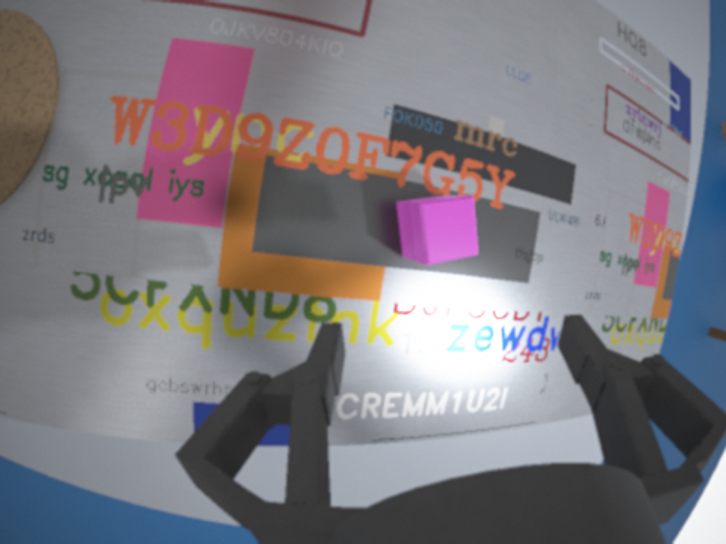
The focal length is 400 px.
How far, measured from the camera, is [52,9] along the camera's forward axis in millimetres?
124

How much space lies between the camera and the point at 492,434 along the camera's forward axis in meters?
0.24

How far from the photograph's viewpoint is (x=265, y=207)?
0.578ft

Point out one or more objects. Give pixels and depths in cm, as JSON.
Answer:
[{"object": "block", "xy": [437, 228], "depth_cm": 17.3}]

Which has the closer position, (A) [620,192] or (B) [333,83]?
(B) [333,83]

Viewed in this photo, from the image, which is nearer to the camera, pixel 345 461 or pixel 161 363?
pixel 161 363

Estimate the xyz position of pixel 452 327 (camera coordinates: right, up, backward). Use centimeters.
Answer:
(4.9, -3.0, -21.7)

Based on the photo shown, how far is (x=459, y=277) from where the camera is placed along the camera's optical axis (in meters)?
0.21

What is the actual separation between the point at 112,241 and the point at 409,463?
202mm

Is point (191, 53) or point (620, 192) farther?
point (620, 192)

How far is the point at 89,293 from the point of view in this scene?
0.16 m

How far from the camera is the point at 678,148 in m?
0.27

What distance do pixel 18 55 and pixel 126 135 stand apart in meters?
0.08

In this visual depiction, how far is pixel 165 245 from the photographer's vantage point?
165 millimetres

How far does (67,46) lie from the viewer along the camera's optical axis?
0.13 meters

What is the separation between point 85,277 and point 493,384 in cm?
23.2

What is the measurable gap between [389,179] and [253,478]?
0.17 metres

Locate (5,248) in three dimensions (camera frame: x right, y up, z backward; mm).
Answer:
(-169, 11, -138)
